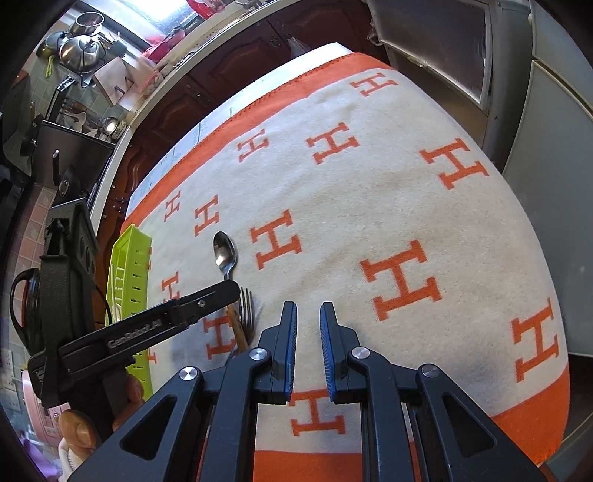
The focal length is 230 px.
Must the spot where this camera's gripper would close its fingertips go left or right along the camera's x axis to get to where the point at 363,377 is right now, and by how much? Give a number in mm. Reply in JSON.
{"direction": "right", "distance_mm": 19}

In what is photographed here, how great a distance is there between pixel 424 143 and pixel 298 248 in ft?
0.479

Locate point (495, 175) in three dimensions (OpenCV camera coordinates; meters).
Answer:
(0.155, -0.065, 0.130)

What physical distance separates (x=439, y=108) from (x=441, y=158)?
0.241 ft

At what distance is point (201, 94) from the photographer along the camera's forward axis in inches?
26.55

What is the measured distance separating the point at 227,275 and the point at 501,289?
0.753 ft

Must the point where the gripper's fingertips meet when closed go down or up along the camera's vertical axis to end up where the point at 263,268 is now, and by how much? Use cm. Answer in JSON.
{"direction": "up", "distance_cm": 2.5}

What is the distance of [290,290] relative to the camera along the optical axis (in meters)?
0.183

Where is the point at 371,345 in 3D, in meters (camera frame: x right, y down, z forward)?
(0.044, 0.061, 0.142)

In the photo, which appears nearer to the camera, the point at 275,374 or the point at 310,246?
the point at 275,374

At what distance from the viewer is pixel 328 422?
13.7 cm

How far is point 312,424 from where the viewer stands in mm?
141

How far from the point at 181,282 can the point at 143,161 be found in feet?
2.689

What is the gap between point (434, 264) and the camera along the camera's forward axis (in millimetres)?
138

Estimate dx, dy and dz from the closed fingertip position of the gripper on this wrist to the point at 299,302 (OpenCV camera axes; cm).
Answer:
(-0.7, 0.0, 4.7)

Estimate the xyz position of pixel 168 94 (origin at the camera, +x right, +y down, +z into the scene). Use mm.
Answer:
(-551, -642, 610)

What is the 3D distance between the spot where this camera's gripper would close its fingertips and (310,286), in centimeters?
4.8

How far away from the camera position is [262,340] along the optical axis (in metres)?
0.087

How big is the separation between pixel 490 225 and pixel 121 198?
36.44 inches

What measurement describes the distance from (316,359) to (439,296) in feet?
0.322

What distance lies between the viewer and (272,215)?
0.213 metres

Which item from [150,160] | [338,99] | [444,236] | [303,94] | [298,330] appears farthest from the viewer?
[150,160]

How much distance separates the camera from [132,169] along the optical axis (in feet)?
2.141

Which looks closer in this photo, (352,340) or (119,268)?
(352,340)

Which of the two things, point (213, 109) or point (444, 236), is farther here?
point (213, 109)

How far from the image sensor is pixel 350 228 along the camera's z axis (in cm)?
17.4

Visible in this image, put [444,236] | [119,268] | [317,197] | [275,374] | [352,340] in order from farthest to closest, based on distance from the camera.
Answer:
[119,268] > [317,197] > [444,236] > [352,340] > [275,374]
